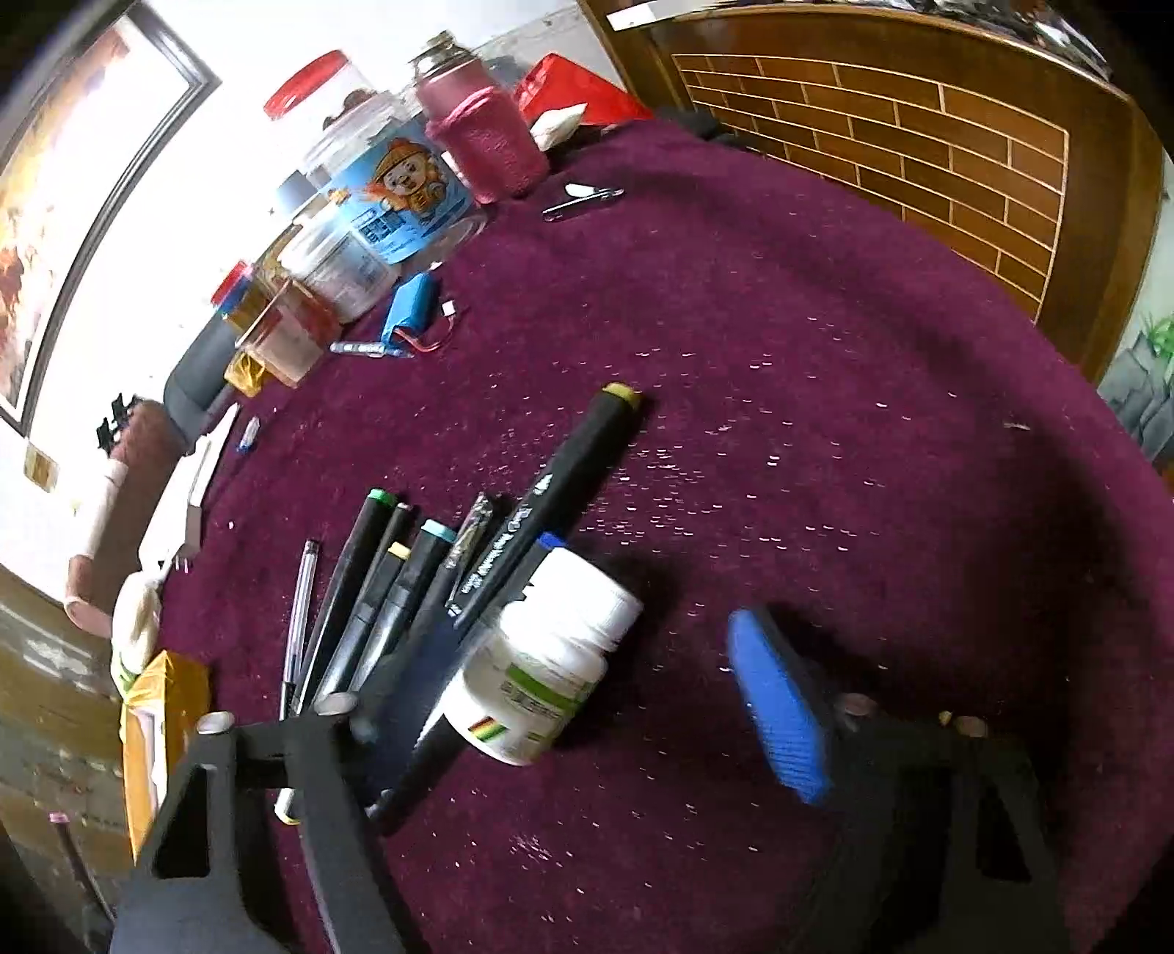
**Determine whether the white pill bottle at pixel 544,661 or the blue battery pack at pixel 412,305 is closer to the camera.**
The nearer one is the white pill bottle.

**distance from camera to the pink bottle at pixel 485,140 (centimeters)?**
Looks like 28.4 cm.

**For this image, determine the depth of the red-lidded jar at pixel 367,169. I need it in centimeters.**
Roughly 24.5 cm from the viewpoint.

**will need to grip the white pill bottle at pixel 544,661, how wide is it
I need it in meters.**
That'd be about 0.033 m.

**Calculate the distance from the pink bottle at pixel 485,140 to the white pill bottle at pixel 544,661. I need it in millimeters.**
About 391 mm.

